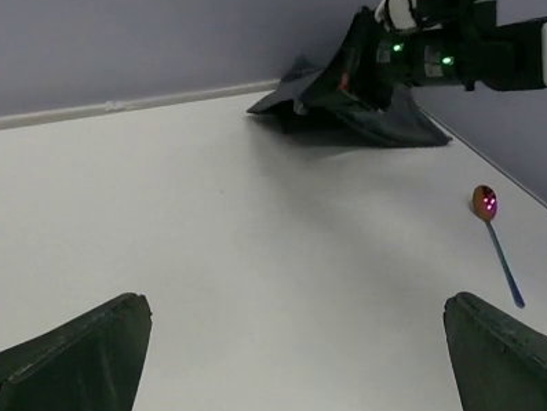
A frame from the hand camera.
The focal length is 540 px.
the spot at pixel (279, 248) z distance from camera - 60.8 cm
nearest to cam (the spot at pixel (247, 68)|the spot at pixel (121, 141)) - The spot at pixel (121, 141)
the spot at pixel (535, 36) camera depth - 44.7 cm
